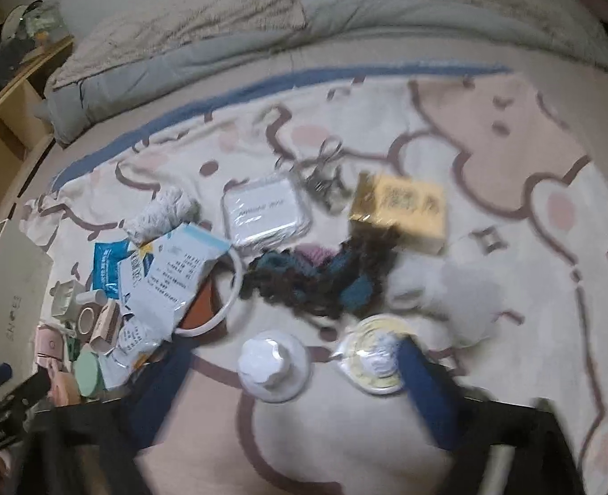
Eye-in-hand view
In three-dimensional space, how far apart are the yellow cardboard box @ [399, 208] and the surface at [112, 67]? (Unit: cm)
My estimate is 65.1cm.
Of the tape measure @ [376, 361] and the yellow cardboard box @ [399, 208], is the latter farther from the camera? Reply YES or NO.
YES
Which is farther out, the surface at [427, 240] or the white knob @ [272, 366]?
Looks like the surface at [427, 240].
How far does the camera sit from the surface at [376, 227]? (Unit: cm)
16.3cm, roughly.
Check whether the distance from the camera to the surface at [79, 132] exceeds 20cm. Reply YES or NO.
YES
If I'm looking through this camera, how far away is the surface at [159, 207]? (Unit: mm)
217mm from the camera.
